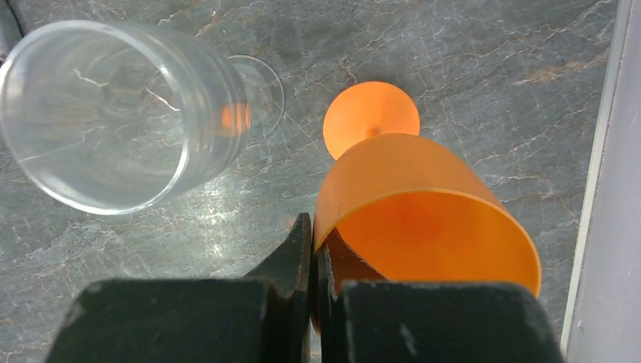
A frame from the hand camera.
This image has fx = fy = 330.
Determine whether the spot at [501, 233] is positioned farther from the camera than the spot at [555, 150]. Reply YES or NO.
NO
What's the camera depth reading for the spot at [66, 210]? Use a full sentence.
The distance between the camera and the spot at [66, 210] comes out to 30.2 cm.
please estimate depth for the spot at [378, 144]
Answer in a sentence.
The spot at [378, 144] lies at roughly 13.9 cm from the camera.
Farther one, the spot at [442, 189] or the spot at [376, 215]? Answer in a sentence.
Of the spot at [442, 189] and the spot at [376, 215], the more distant from the viewpoint is the spot at [376, 215].
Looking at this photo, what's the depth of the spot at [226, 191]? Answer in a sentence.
Relative to the camera, the spot at [226, 191] sits at a depth of 29.1 cm.
